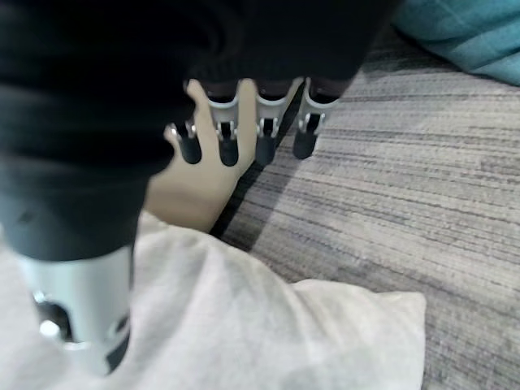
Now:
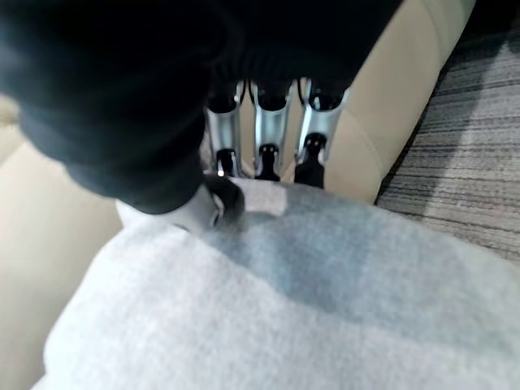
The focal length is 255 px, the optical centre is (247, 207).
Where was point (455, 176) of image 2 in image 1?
[301, 177]
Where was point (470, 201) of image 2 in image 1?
[305, 200]
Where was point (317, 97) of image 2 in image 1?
on the gripper
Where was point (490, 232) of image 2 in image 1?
[311, 227]
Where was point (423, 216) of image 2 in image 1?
[273, 210]
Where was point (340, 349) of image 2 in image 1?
out of view
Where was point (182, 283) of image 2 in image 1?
out of view
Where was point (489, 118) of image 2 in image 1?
[334, 128]
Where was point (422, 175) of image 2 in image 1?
[280, 174]
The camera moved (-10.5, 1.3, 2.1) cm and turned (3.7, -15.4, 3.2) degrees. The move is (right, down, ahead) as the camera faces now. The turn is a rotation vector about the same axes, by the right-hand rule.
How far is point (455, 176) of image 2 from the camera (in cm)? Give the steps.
Match in image 1: (301, 177)
Lens distortion: small
Corrected for the turn = (301, 177) rotated by (-3.7, 15.4, -3.2) degrees = (377, 186)
Parallax in x = 377 - 455 = -78 px
Pixels from centre = 377 - 247 = 130 px
Depth = (focal length × move right - pixels from centre × move ahead) / parallax = (255 × (-10.5) - 130 × 2.1) / (-78) = (-2677.5 - 273) / (-78) = -2950.5 / (-78) = 37.8 cm
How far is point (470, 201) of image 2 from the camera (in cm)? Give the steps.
Match in image 1: (305, 200)
Lens distortion: small
Corrected for the turn = (305, 200) rotated by (-3.7, 15.4, -3.2) degrees = (384, 211)
Parallax in x = 384 - 470 = -86 px
Pixels from centre = 384 - 247 = 137 px
Depth = (focal length × move right - pixels from centre × move ahead) / parallax = (255 × (-10.5) - 137 × 2.1) / (-86) = (-2677.5 - 287.7) / (-86) = -2965.2 / (-86) = 34.5 cm
